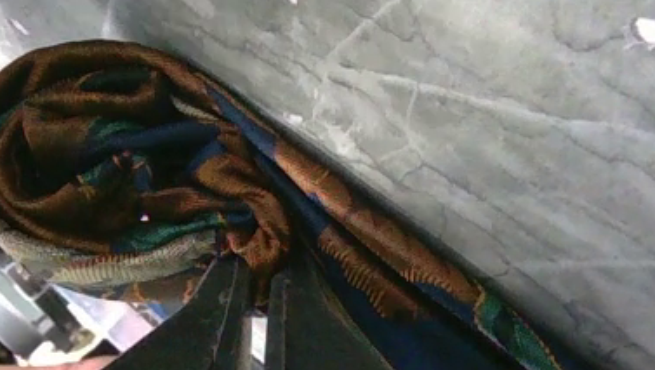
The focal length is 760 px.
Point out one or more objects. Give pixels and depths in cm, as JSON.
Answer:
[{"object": "small roll", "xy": [103, 174], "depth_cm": 13.2}]

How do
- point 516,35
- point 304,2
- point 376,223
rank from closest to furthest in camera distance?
point 516,35 → point 304,2 → point 376,223

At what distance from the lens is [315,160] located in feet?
0.422

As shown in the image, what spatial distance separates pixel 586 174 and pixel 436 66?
2.1 centimetres

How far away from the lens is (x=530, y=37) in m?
0.075

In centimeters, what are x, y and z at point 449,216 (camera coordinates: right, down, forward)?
(1.8, 0.5, 11.3)

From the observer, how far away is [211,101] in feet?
0.436

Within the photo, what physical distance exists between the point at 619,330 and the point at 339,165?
4.9 cm

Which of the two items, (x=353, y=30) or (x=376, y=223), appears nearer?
(x=353, y=30)

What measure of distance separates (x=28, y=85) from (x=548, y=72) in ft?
0.321

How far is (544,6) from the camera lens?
0.234 ft

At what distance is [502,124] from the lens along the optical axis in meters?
0.088

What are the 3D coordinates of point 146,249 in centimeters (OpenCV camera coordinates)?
(-3.1, 1.1, 13.0)

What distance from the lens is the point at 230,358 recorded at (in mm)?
89

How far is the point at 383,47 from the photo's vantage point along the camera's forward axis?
93mm

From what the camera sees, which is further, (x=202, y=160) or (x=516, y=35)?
(x=202, y=160)

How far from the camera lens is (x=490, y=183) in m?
0.099
